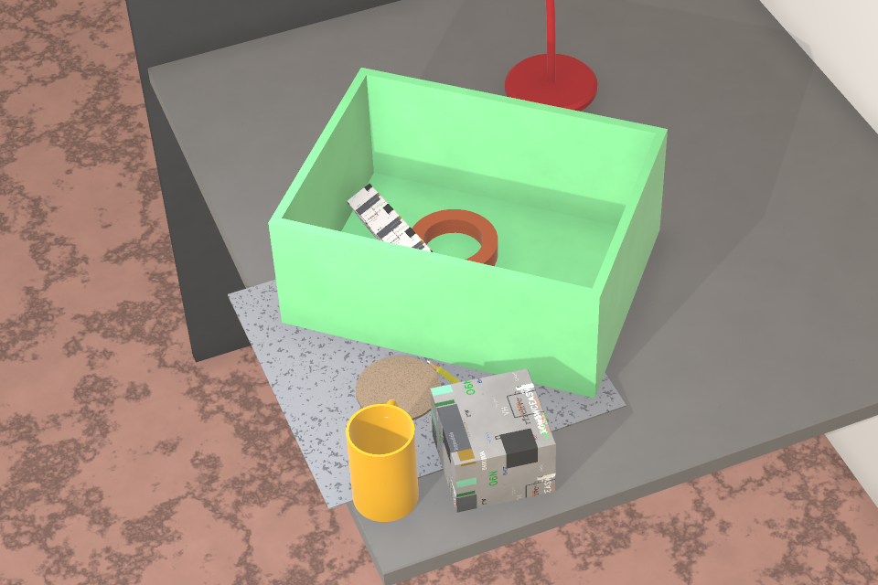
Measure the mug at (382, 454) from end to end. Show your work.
Actual size ≈ 13.3 cm
Endpoints: (377, 404), (389, 521)
Size in the image = sqrt((389 - 377)^2 + (521 - 404)^2) = 118 px
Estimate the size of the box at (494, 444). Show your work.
Actual size ≈ 14.1 cm
Endpoints: (481, 378), (507, 501)
Size in the image = sqrt((507 - 481)^2 + (501 - 378)^2) = 126 px
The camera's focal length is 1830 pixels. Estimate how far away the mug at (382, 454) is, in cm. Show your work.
Distance from the camera = focal length * actual size / size in the image = 1830 * 13.3 / 118 = 206.3 cm
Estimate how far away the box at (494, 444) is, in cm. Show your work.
Distance from the camera = focal length * actual size / size in the image = 1830 * 14.1 / 126 = 204.8 cm
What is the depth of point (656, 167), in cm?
220.8
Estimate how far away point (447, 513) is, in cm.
204.5
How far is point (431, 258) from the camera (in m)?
2.08
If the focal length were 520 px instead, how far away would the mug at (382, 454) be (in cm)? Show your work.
Distance from the camera = focal length * actual size / size in the image = 520 * 13.3 / 118 = 58.6 cm
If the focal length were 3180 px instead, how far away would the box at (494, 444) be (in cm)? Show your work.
Distance from the camera = focal length * actual size / size in the image = 3180 * 14.1 / 126 = 355.9 cm
